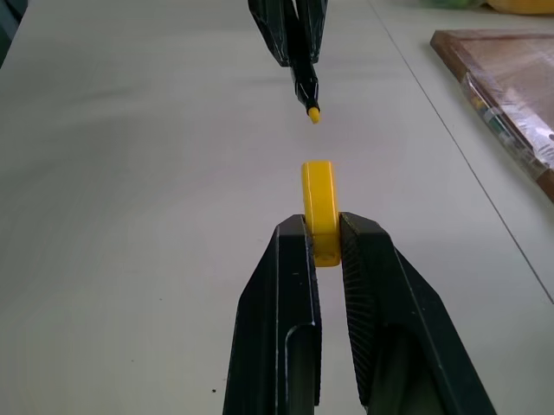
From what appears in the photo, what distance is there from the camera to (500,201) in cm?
29.1

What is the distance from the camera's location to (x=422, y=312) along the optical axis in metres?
0.06

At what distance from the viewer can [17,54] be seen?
345mm

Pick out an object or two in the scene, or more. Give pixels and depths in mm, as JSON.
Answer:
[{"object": "yellow cap", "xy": [319, 203], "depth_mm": 98}]

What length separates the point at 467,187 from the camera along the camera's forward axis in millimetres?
300

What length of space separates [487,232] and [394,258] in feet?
0.82

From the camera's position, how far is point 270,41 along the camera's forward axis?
15.4 cm

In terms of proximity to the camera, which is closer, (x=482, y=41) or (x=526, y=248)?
(x=526, y=248)

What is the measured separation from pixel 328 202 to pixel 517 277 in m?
0.23

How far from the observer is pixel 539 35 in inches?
16.99

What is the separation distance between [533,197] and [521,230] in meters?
0.04

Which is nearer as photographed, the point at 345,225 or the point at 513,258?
the point at 345,225

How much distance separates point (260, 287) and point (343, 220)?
0.04 m

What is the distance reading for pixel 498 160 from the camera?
1.049ft

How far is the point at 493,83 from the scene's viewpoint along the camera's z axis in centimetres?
37.2

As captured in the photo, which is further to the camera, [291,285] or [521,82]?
[521,82]

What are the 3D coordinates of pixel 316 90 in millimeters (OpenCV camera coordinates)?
(22, -58, 169)

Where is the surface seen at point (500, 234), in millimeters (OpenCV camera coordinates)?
(184, 22, 274)
